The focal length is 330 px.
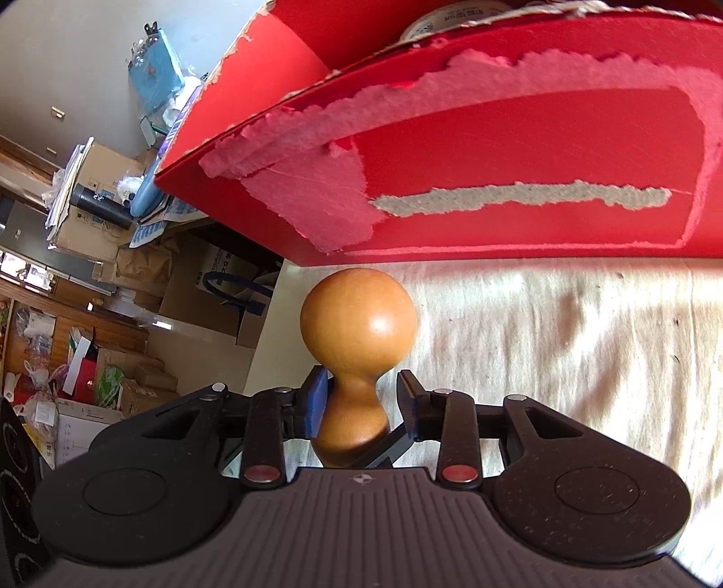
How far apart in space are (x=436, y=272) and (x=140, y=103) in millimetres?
995

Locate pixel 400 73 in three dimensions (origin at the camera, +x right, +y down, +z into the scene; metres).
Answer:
(0.009, -0.052, 0.068)

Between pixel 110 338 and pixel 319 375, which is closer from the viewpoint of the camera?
pixel 319 375

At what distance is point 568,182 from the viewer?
0.091 m

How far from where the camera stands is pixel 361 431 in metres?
0.121

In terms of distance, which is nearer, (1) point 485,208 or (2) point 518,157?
(2) point 518,157

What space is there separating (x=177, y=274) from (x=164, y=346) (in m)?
1.066

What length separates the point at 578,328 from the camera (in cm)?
13.0

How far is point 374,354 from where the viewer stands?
126mm

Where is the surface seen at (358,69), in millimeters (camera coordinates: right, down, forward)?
(-1, -54, 69)

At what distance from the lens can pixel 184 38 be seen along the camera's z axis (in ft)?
1.822

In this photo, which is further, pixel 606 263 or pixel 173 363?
pixel 173 363

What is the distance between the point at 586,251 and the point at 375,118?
112 millimetres

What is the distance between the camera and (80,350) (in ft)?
4.476

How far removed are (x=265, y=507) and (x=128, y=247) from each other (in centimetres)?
107.7

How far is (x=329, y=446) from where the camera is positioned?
0.399ft

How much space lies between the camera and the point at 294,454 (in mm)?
194

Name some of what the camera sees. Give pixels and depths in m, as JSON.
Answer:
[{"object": "red cardboard box", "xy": [519, 149], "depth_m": 0.084}, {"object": "cream cloth", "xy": [564, 343], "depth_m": 0.132}]
